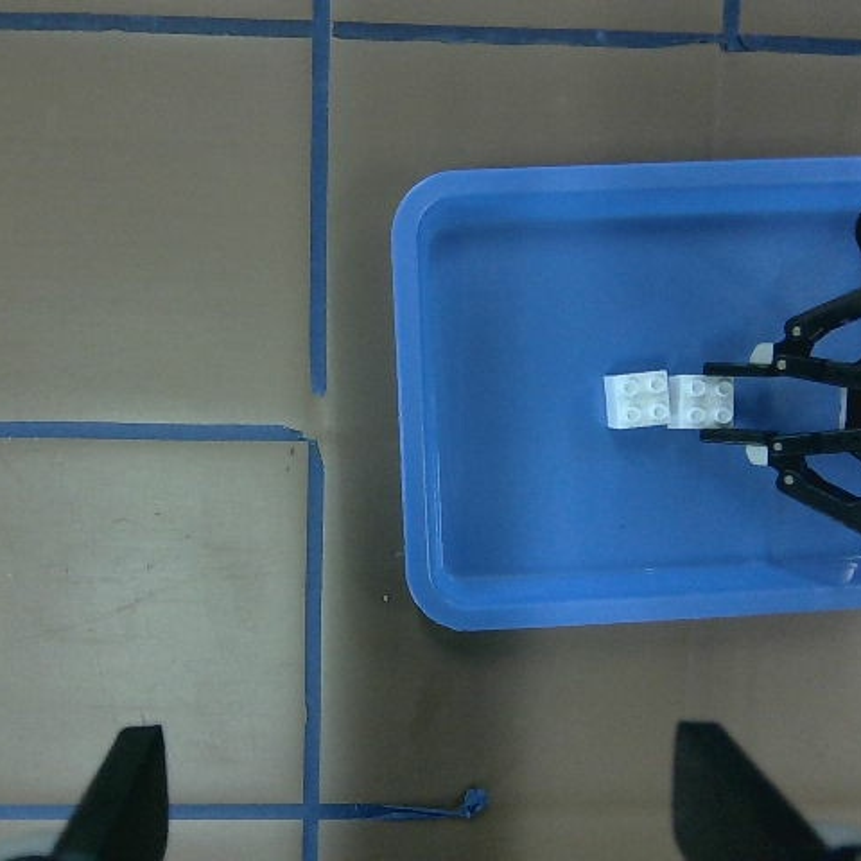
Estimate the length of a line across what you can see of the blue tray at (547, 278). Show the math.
True span: about 26.3 cm
Edge pixels: (656, 166), (671, 618)
Span in pixels = sqrt((671 - 656)^2 + (618 - 166)^2) = 452 px
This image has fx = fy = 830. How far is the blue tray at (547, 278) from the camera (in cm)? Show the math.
Distance from the camera = focal length * true span / span in pixels = 830 * 26.3 / 452 = 48.3 cm
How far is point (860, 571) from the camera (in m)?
0.518
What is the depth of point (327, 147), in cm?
49.9
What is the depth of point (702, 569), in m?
0.523
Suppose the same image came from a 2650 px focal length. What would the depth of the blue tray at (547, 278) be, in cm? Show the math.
Distance from the camera = focal length * true span / span in pixels = 2650 * 26.3 / 452 = 154.2 cm
